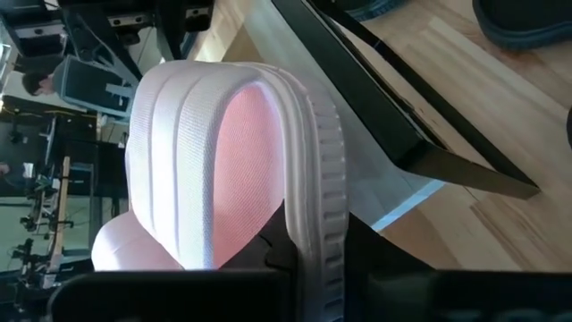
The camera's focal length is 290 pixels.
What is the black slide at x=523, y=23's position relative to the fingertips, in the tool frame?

Head 0.144 m right, 0.078 m up and 0.112 m forward.

